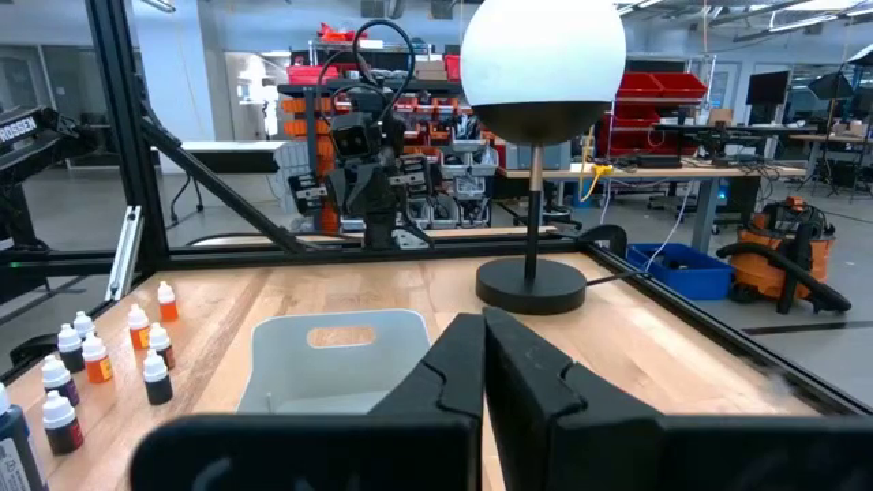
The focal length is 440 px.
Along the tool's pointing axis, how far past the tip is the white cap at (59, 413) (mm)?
About 162 millimeters.

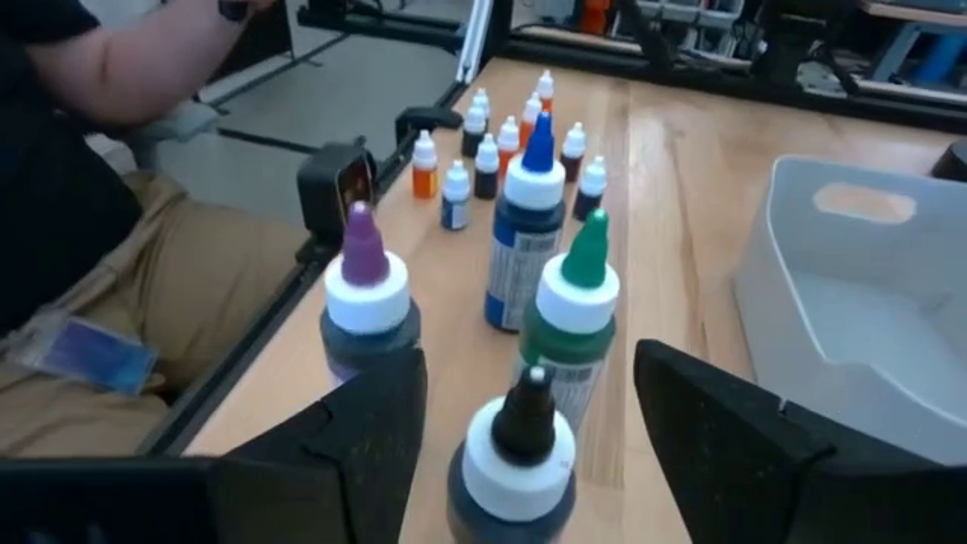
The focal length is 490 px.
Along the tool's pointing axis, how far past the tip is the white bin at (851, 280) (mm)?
About 214 millimeters.

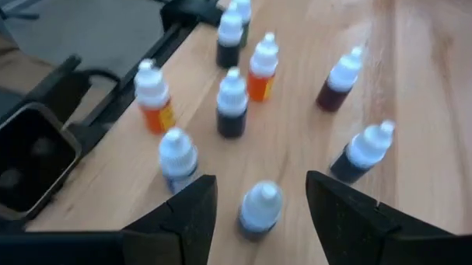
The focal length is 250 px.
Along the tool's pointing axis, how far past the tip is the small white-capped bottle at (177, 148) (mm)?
About 6 millimeters.

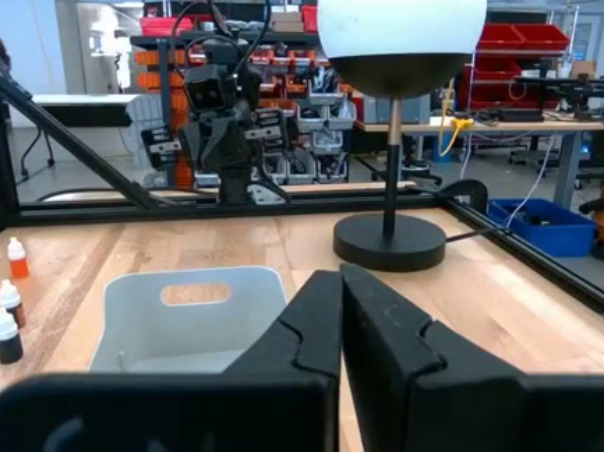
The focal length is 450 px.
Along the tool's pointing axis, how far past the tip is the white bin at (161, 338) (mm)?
About 225 millimeters.

